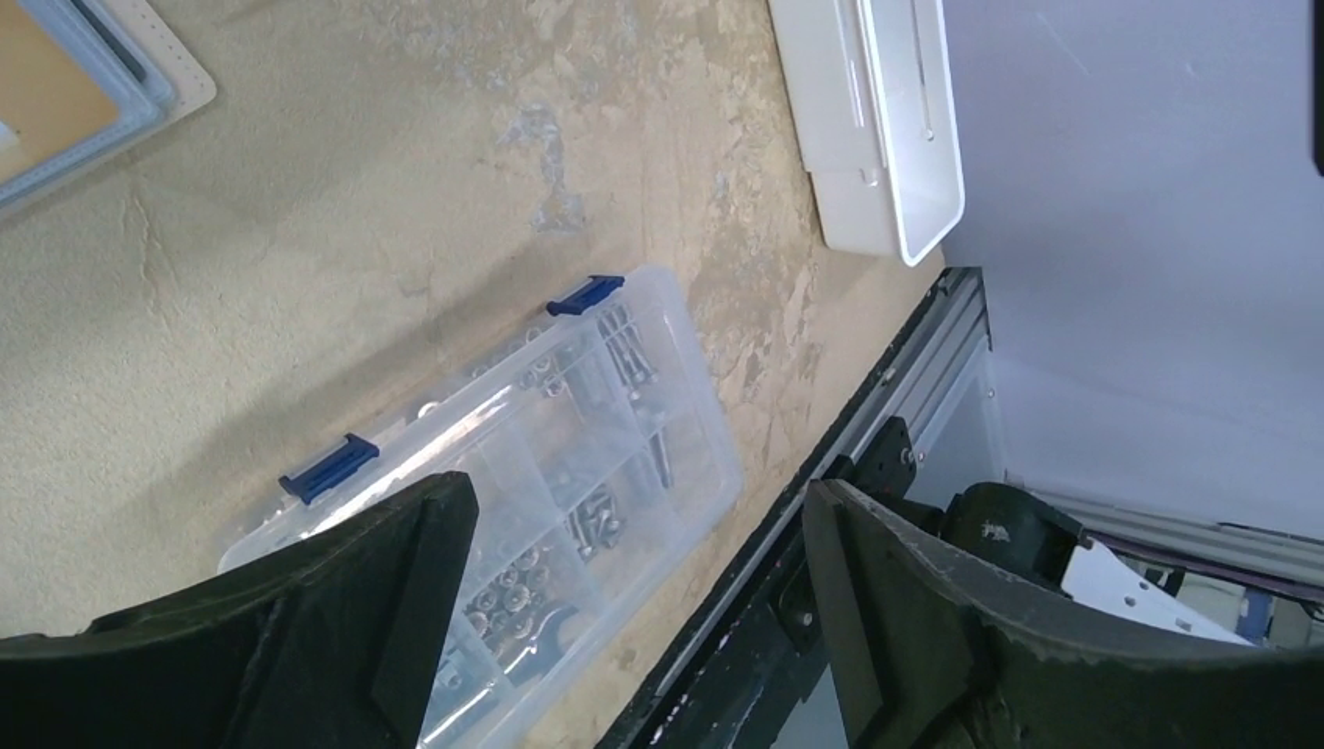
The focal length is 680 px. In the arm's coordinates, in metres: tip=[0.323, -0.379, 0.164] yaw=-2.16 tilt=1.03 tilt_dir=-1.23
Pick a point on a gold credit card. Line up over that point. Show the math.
Gold credit card: at (56, 108)
Going straight down, the gripper lands at: (409, 426)
Gap right in the image ≈ -0.084 m
Gap up in the image ≈ 0.090 m
Image right, in the arm's axes = (cos(yaw), sin(yaw)) = (cos(-2.16), sin(-2.16)) = (-0.556, -0.831)
Image up, in the arm's axes = (-sin(yaw), cos(yaw)) = (0.831, -0.556)
Move = gap right × image right + gap up × image up = -0.084 × (-0.556, -0.831) + 0.090 × (0.831, -0.556) = (0.121, 0.020) m
Goal = tip + move = (0.323, -0.379) + (0.121, 0.020) = (0.444, -0.359) m
Length of the move = √(0.121² + 0.020²) = 0.123 m
Already lined up (within 0.02 m)? 0.123 ≥ 0.02, so no
